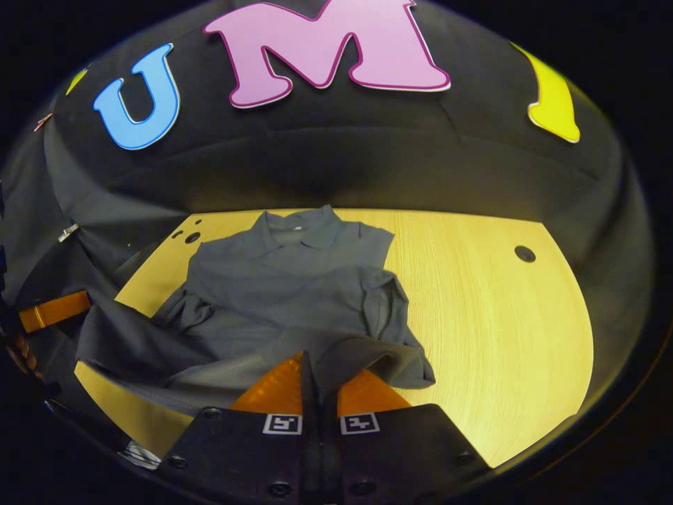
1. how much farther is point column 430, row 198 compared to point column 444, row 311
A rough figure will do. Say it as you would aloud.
Sixteen centimetres
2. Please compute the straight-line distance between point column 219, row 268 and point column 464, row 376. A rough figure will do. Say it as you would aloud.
Forty-four centimetres
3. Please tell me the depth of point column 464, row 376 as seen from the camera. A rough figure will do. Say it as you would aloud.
Twenty-two centimetres
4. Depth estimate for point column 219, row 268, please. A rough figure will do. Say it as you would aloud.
Thirty-seven centimetres
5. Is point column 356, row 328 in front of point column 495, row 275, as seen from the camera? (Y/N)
Y
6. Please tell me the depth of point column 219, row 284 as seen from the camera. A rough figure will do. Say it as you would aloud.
Thirty-four centimetres
